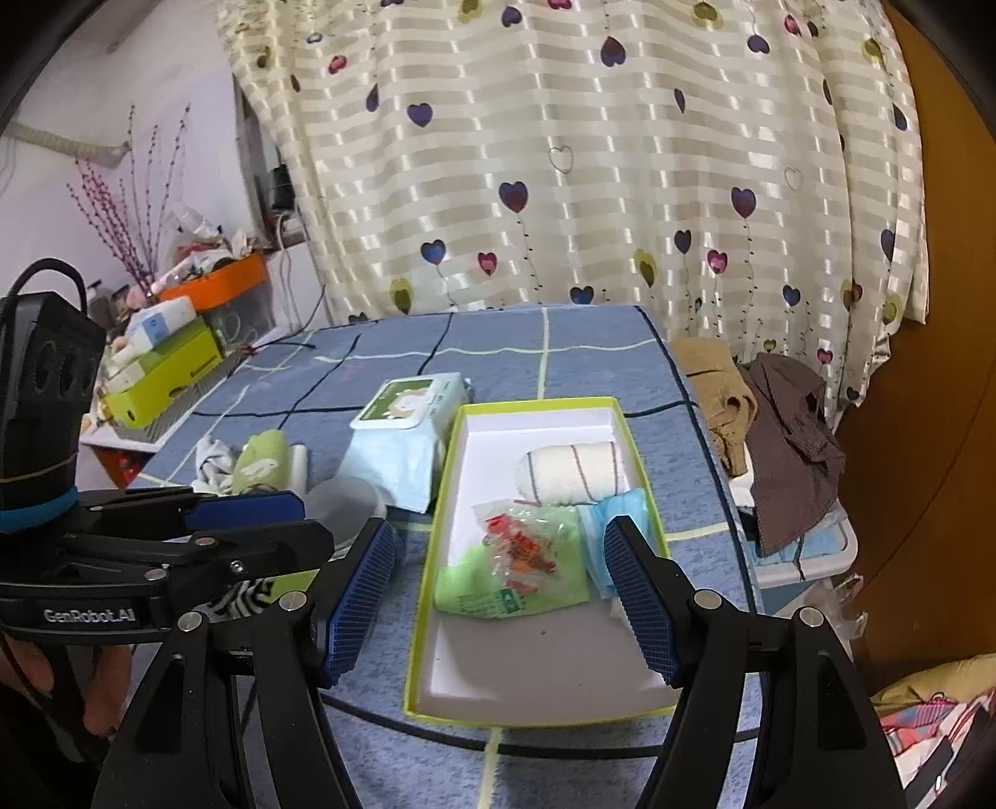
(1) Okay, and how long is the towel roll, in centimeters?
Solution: 8.0 cm
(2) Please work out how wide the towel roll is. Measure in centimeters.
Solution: 4.4 cm
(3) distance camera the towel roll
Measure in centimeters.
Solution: 27.0 cm
